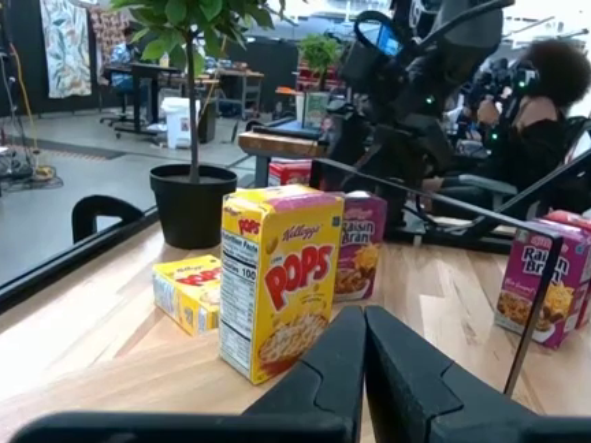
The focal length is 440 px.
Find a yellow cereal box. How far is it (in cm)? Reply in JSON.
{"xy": [279, 223], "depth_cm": 27.6}
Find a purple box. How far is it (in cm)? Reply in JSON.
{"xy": [575, 267], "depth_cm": 45.6}
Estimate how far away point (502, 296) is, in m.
0.519
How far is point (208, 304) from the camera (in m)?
0.415
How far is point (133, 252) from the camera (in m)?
0.609
